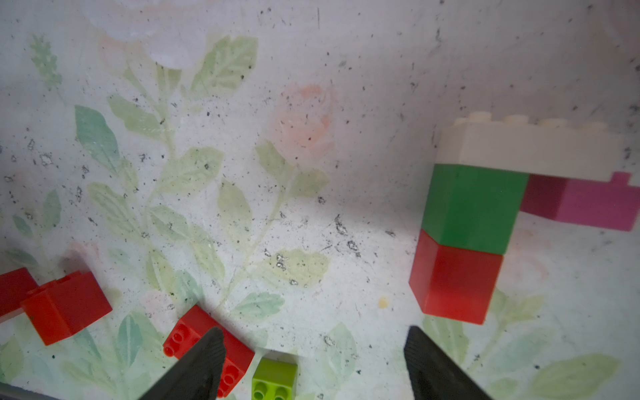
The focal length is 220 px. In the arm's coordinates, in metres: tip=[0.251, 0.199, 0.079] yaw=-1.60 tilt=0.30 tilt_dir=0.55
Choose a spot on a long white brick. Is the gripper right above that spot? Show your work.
Long white brick: pixel (530, 149)
Where the gripper would land: (331, 263)
Offset right in the picture ≈ 0.091 m
Offset up in the picture ≈ 0.073 m
Picture right, in the arm's axes = (cos(yaw), sin(yaw)) = (cos(-1.60), sin(-1.60)) = (-0.029, -1.000)
Picture up, in the arm's axes = (-sin(yaw), cos(yaw)) = (1.000, -0.029)
Move = offset right × picture right + offset up × picture up = 0.091 × (-0.029, -1.000) + 0.073 × (1.000, -0.029) = (0.070, -0.093) m
New position = tip + move = (0.251, 0.199) + (0.070, -0.093) = (0.321, 0.106) m
Distance to move = √(0.070² + (-0.093)²) = 0.116 m
Lined up (within 0.02 m)? 0.116 ≥ 0.02, so no
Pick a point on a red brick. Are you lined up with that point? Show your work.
Red brick: pixel (457, 277)
Where the gripper would land: (331, 263)
Offset right in the picture ≈ 0.070 m
Offset up in the picture ≈ 0.012 m (measured in the arm's xy plane; from this camera angle, the point appears below the landing spot)
Picture right, in the arm's axes = (cos(yaw), sin(yaw)) = (cos(-1.60), sin(-1.60)) = (-0.029, -1.000)
Picture up, in the arm's axes = (-sin(yaw), cos(yaw)) = (1.000, -0.029)
Move = offset right × picture right + offset up × picture up = 0.070 × (-0.029, -1.000) + 0.012 × (1.000, -0.029) = (0.010, -0.070) m
New position = tip + move = (0.251, 0.199) + (0.010, -0.070) = (0.261, 0.129) m
Distance to move = √(0.010² + (-0.070)²) = 0.071 m
Lined up (within 0.02 m)? 0.071 ≥ 0.02, so no
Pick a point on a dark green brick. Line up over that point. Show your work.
Dark green brick: pixel (474, 208)
Where the gripper would land: (331, 263)
Offset right in the picture ≈ 0.073 m
Offset up in the picture ≈ 0.047 m
Picture right, in the arm's axes = (cos(yaw), sin(yaw)) = (cos(-1.60), sin(-1.60)) = (-0.029, -1.000)
Picture up, in the arm's axes = (-sin(yaw), cos(yaw)) = (1.000, -0.029)
Move = offset right × picture right + offset up × picture up = 0.073 × (-0.029, -1.000) + 0.047 × (1.000, -0.029) = (0.045, -0.074) m
New position = tip + move = (0.251, 0.199) + (0.045, -0.074) = (0.296, 0.125) m
Distance to move = √(0.045² + (-0.074)²) = 0.087 m
Lined up before the move (within 0.02 m)? 0.087 ≥ 0.02, so no
